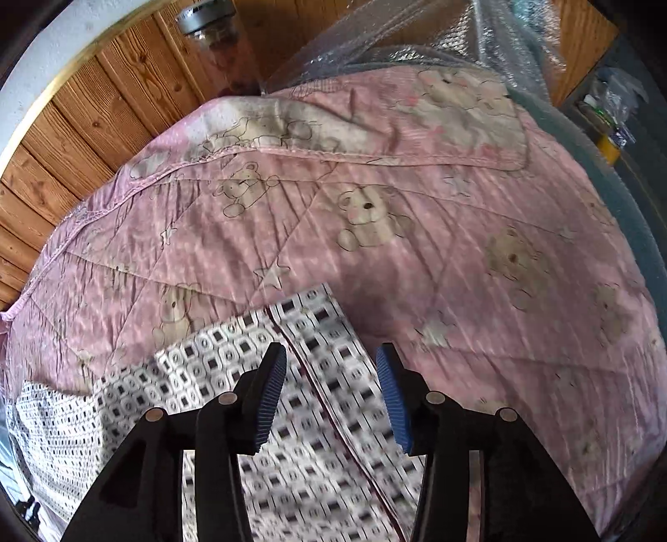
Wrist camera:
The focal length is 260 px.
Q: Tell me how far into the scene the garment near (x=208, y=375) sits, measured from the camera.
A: 15.0 cm.
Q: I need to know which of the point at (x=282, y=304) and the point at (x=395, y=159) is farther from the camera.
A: The point at (x=395, y=159).
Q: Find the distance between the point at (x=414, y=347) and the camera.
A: 13.7 cm.
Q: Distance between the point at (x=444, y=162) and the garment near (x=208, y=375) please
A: 24.0 cm.
